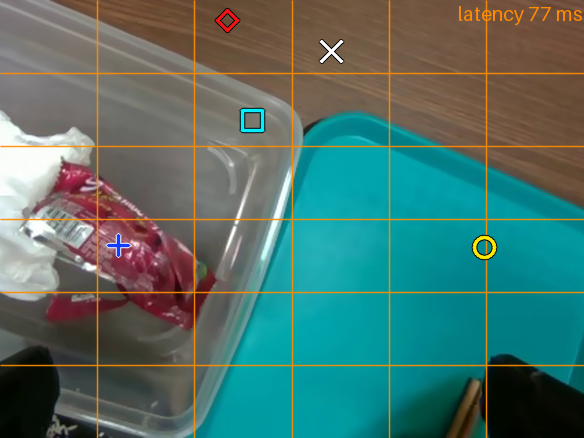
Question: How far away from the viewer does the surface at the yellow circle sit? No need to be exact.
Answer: The scene depth at the surface at the yellow circle is 371 millimeters.

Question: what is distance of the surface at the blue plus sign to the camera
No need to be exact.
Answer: Relative to the camera, the surface at the blue plus sign sits at a depth of 253 millimeters.

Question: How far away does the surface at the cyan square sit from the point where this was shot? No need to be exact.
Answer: From the look of it, the surface at the cyan square is 254 millimeters from the camera.

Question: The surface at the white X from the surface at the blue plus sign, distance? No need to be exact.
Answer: The distance from the surface at the white X to the surface at the blue plus sign is 220 millimeters.

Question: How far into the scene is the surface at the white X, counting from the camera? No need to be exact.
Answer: The distance from the camera to the surface at the white X comes out to 351 millimeters.

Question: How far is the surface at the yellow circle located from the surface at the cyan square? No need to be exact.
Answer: A string stretched from the surface at the yellow circle to the surface at the cyan square would measure 228 millimeters.

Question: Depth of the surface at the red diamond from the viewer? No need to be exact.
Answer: The range from the camera to the surface at the red diamond is 335 millimeters.

